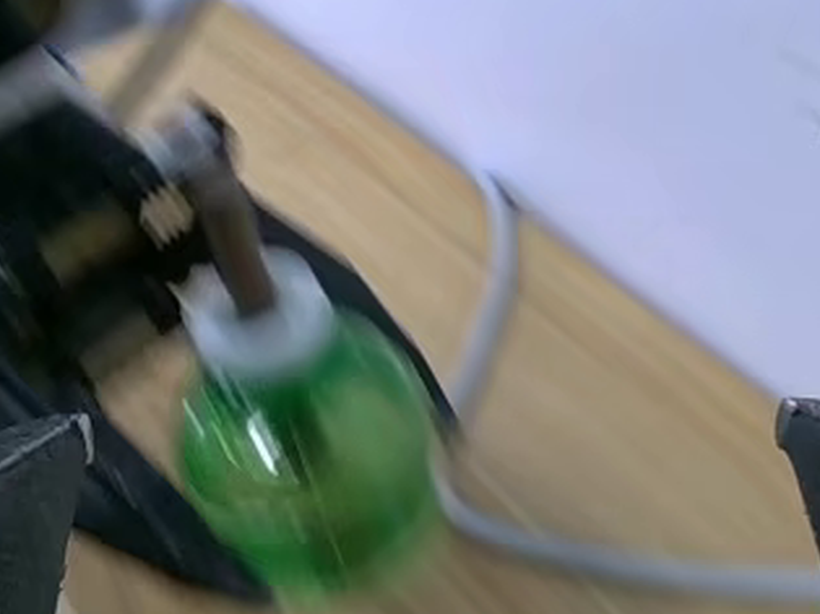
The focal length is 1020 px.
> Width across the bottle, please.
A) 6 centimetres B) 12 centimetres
A
